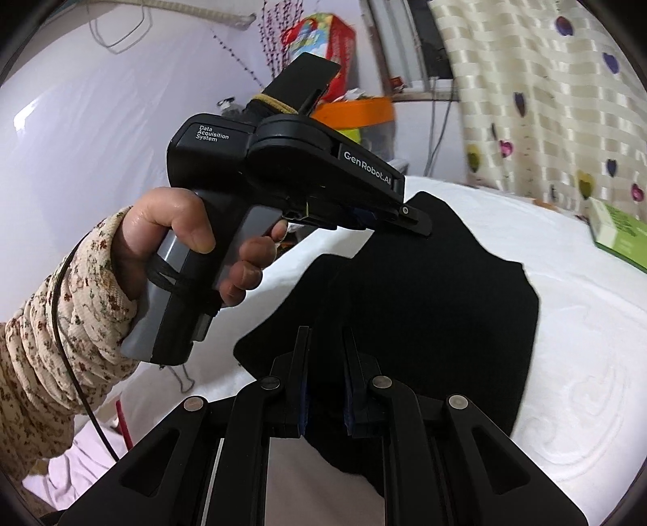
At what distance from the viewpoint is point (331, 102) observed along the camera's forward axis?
1.903 ft

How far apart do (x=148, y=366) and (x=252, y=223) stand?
0.254 m

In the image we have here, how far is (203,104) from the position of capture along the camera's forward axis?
0.807 metres

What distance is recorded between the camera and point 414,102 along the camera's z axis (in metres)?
0.581

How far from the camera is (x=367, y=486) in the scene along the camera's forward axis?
0.117 meters

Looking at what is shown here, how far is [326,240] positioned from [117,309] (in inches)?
12.12

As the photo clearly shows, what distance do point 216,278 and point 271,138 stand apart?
0.064 metres

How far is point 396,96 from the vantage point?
619 mm

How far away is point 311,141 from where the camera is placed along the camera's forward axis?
84 mm

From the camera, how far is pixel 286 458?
0.143 meters

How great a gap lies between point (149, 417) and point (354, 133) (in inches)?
27.31

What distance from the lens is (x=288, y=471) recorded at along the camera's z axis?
0.134m

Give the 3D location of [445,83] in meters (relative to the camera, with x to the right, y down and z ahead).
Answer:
(0.352, -0.532, 0.489)

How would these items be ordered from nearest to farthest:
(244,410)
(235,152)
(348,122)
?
(244,410) → (235,152) → (348,122)

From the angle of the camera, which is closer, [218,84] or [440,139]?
[440,139]

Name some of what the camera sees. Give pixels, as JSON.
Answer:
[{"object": "pants", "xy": [437, 291]}]

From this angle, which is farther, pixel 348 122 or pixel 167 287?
pixel 348 122

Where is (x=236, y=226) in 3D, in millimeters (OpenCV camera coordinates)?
(-38, -21, 108)
